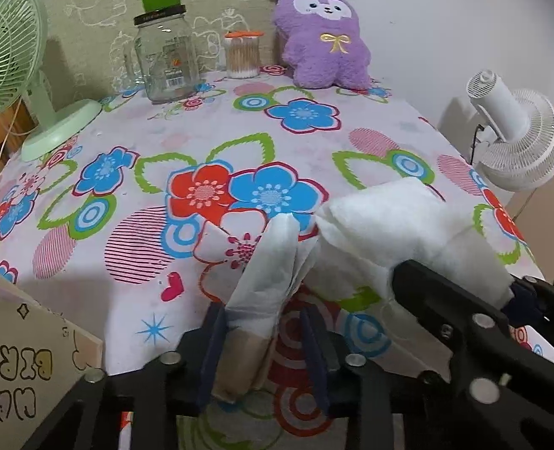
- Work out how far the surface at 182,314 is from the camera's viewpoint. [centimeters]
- Approx. 12.6 cm
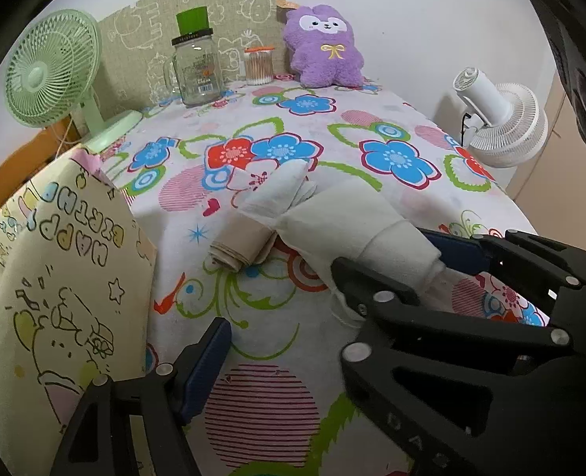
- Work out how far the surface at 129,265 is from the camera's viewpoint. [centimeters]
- Approx. 11.4 cm
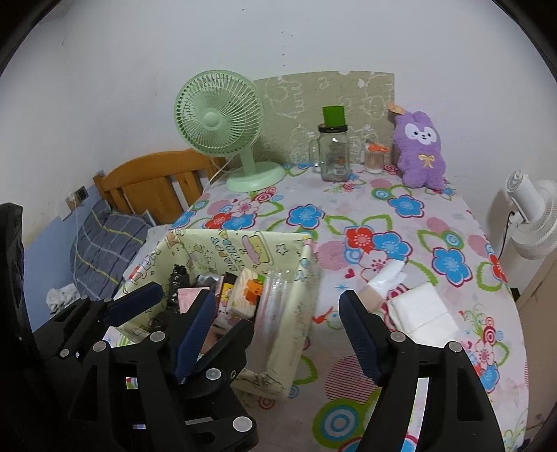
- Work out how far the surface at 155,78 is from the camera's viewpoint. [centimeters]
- Approx. 53.1 cm
